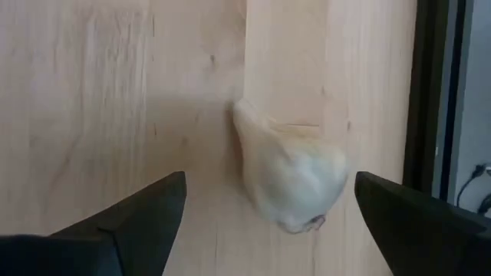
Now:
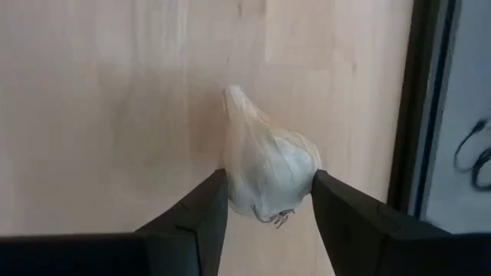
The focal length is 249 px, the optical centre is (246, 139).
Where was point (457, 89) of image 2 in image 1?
[467, 150]
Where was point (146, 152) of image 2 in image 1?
hidden
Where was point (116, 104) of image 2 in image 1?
[51, 166]
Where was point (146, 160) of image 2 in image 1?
hidden
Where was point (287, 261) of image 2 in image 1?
out of view
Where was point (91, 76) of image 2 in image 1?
[21, 131]
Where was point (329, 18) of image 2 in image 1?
[318, 69]
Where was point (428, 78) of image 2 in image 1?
[434, 139]
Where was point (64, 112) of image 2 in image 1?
out of view
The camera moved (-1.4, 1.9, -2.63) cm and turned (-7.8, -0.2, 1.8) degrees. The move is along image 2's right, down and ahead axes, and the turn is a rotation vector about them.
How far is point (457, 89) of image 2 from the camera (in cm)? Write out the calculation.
Match in image 1: (467, 150)
Lens distortion: small
Without the rotation = (467, 150) rotated by (7.8, 0.2, -1.8) degrees = (469, 109)
Shift in y = 109 - 89 = 20 px
Pixels from centre = 109 - 139 = -30 px
Depth = (focal length * move down - pixels from centre * move ahead) / shift = (249 * 1.9 - (-30) * (-2.63)) / 20 = (473.1 - 78.9) / 20 = 394.2 / 20 = 19.7 cm
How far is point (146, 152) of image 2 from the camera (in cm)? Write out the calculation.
Match in image 1: hidden, so can't triangulate
Depth ≈ 14.6 cm
